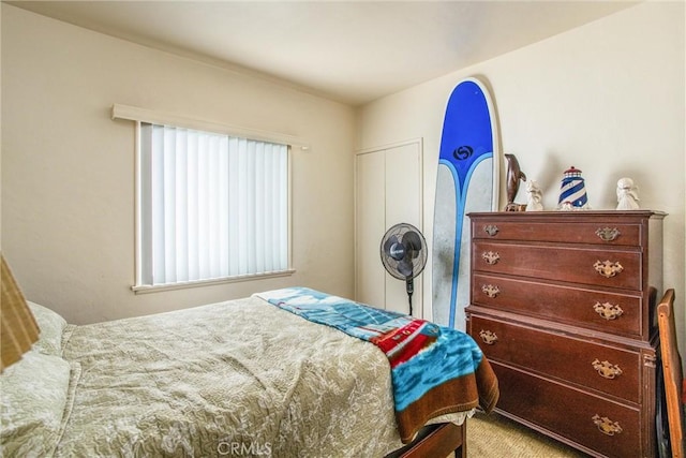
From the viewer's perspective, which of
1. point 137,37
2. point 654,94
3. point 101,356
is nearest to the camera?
point 101,356

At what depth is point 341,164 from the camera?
149 inches

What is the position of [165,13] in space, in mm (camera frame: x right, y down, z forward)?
(-1106, -1343, 2096)

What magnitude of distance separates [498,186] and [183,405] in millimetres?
2494

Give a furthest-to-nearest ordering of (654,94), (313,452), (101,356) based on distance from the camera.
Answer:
1. (654,94)
2. (101,356)
3. (313,452)

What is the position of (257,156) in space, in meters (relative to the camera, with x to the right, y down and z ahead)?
(-0.78, -0.67, 3.09)

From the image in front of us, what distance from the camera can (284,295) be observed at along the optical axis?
2439mm

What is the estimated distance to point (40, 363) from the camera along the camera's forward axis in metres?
1.15

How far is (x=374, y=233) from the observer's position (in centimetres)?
371

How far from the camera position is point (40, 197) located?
2143 millimetres

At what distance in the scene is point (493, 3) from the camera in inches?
79.0

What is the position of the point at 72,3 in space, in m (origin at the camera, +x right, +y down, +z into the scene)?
(-1.63, -1.35, 2.02)

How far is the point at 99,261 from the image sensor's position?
7.70 feet

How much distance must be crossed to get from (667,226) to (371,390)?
1.97 metres

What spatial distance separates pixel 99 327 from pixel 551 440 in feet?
8.78

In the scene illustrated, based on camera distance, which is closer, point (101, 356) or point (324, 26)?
point (101, 356)

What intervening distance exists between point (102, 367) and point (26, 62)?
2.02 meters

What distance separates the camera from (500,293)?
213cm

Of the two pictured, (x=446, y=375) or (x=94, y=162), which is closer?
(x=446, y=375)

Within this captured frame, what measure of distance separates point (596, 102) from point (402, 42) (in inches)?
53.3

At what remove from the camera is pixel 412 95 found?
3.30 metres

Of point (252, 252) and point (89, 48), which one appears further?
point (252, 252)

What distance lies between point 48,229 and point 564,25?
3.64 metres
